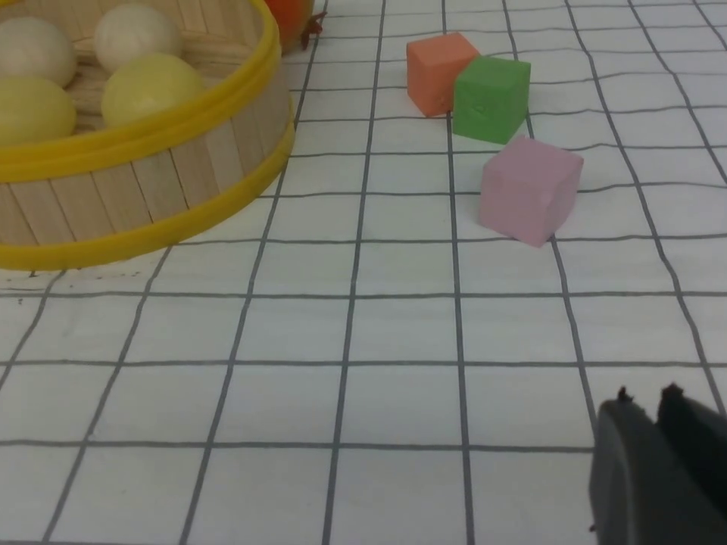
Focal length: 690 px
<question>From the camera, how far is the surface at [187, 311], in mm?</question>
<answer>I'd estimate 343 millimetres.</answer>
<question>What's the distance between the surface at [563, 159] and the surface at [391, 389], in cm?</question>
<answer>Roughly 14.4 centimetres.</answer>
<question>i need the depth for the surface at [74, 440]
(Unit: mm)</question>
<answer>About 292 millimetres from the camera.</answer>
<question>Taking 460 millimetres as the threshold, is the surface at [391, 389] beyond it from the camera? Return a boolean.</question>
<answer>false</answer>
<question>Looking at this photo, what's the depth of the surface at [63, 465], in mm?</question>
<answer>Somewhere near 284 millimetres.</answer>
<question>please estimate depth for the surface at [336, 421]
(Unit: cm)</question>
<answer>It's 28.5 centimetres away.</answer>
